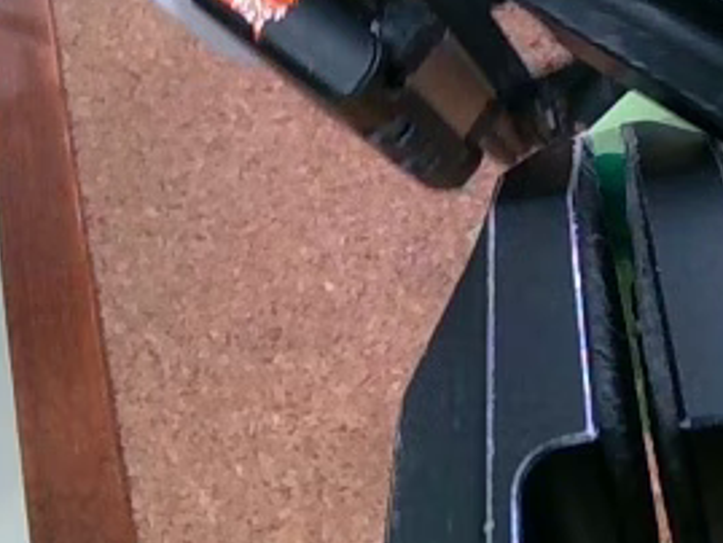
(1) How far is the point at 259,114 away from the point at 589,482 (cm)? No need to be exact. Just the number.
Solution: 20
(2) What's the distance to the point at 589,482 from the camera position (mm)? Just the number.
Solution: 65
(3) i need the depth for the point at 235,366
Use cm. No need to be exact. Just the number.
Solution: 23
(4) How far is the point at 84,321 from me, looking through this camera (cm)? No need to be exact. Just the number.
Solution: 23
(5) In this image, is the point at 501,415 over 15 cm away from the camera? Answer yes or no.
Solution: no
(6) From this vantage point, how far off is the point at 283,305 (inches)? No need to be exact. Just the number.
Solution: 9
